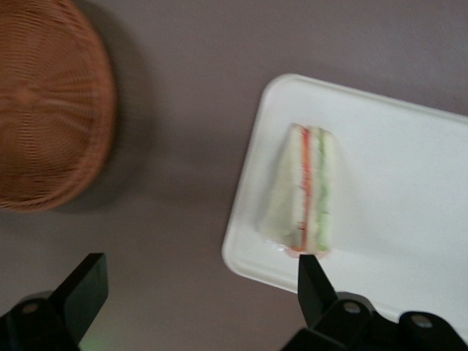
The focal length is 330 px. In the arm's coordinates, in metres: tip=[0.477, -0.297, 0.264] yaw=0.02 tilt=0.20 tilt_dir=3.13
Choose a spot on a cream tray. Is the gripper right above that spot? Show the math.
Cream tray: at (412, 192)
Going straight down, the gripper lands at: (257, 164)
Error right in the image ≈ 0.180 m
Error up in the image ≈ -0.029 m
Image right, in the arm's axes = (cos(yaw), sin(yaw)) = (cos(0.02), sin(0.02)) = (1.000, 0.020)
Image up, in the arm's axes = (-sin(yaw), cos(yaw)) = (-0.020, 1.000)
Move = error right * image right + error up * image up = 0.180 * (1.000, 0.020) + (-0.029) * (-0.020, 1.000) = (0.181, -0.025) m
Target = tip + move = (0.477, -0.297) + (0.181, -0.025) = (0.658, -0.322) m
Distance to move = sqrt(0.181^2 + (-0.025)^2) = 0.183 m
Lined up (within 0.02 m)? 0.183 >= 0.02, so no
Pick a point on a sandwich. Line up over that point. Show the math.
Sandwich: at (302, 192)
Going straight down, the gripper lands at: (257, 164)
Error right in the image ≈ 0.055 m
Error up in the image ≈ -0.033 m
Image right, in the arm's axes = (cos(yaw), sin(yaw)) = (cos(0.02), sin(0.02)) = (1.000, 0.020)
Image up, in the arm's axes = (-sin(yaw), cos(yaw)) = (-0.020, 1.000)
Move = error right * image right + error up * image up = 0.055 * (1.000, 0.020) + (-0.033) * (-0.020, 1.000) = (0.056, -0.032) m
Target = tip + move = (0.477, -0.297) + (0.056, -0.032) = (0.533, -0.329) m
Distance to move = sqrt(0.056^2 + (-0.032)^2) = 0.064 m
Lined up already (within 0.02 m)? 0.064 >= 0.02, so no
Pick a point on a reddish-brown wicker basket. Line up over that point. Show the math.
Reddish-brown wicker basket: at (25, 98)
Going straight down, the gripper lands at: (257, 164)
Error right in the image ≈ -0.311 m
Error up in the image ≈ 0.082 m
Image right, in the arm's axes = (cos(yaw), sin(yaw)) = (cos(0.02), sin(0.02)) = (1.000, 0.020)
Image up, in the arm's axes = (-sin(yaw), cos(yaw)) = (-0.020, 1.000)
Move = error right * image right + error up * image up = -0.311 * (1.000, 0.020) + 0.082 * (-0.020, 1.000) = (-0.313, 0.076) m
Target = tip + move = (0.477, -0.297) + (-0.313, 0.076) = (0.164, -0.221) m
Distance to move = sqrt((-0.313)^2 + 0.076^2) = 0.322 m
Lined up already (within 0.02 m)? 0.322 >= 0.02, so no
